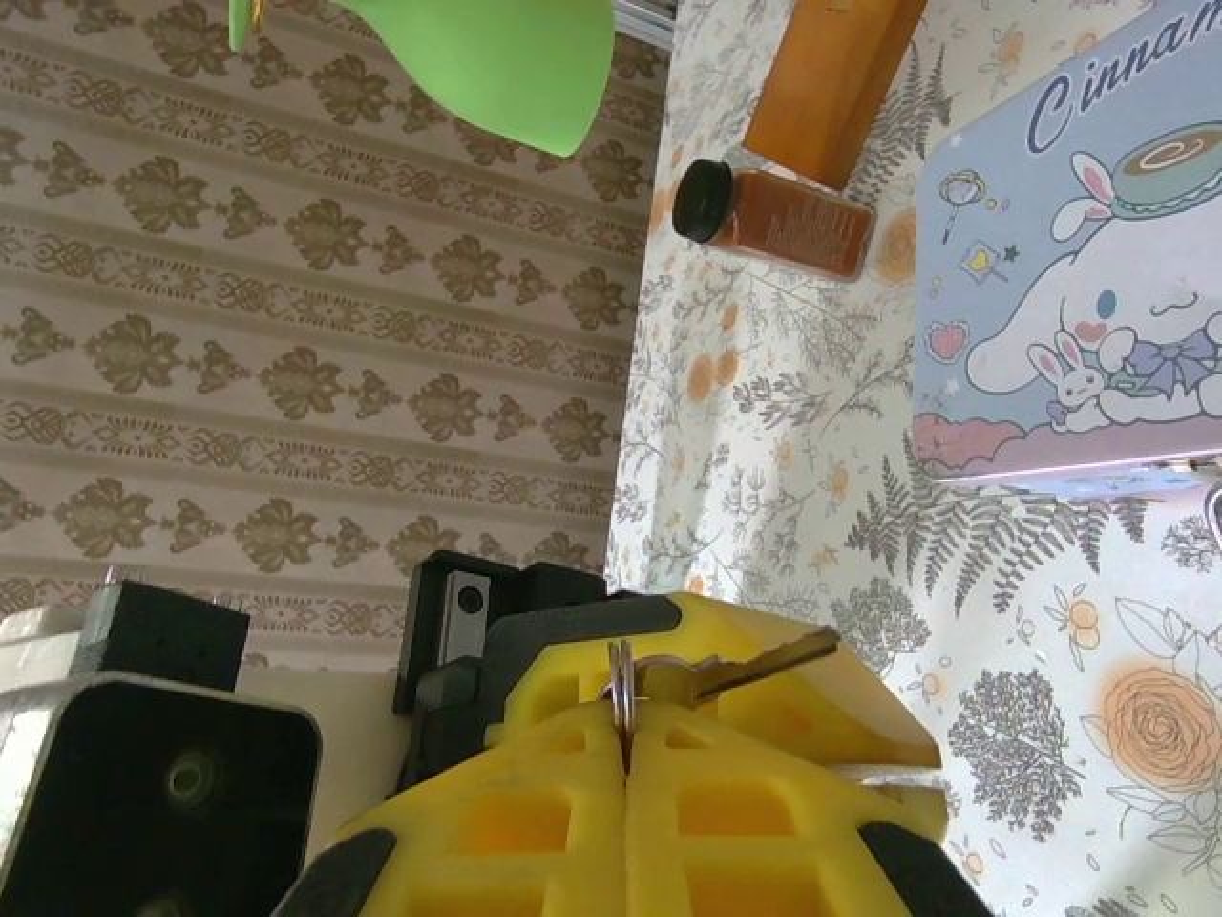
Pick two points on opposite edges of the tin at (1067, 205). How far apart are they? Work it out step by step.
True size ≈ 12.7 cm
Edges: (1067, 63), (1067, 469)
Apparent size = 469 − 63 = 406 px
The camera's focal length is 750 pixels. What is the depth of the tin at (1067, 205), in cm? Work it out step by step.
Distance from the camera = focal length × true size ÷ apparent size = 750 × 12.7 ÷ 406 = 23.5 cm
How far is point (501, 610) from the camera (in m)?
0.173
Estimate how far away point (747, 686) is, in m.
0.104
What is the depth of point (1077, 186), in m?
0.221
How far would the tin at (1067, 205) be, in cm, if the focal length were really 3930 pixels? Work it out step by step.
Distance from the camera = focal length × true size ÷ apparent size = 3930 × 12.7 ÷ 406 = 122.9 cm
